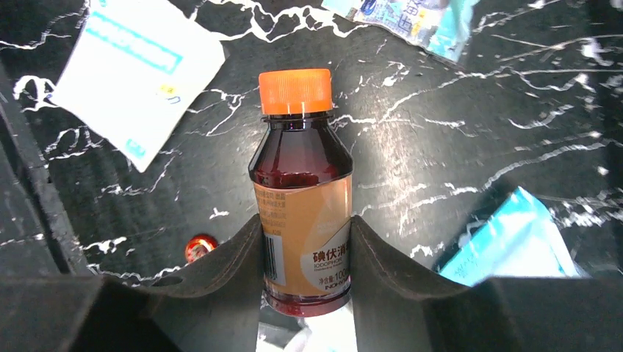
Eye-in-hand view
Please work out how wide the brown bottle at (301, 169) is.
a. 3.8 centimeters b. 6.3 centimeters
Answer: a
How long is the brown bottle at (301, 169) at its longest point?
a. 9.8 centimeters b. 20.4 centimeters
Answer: a
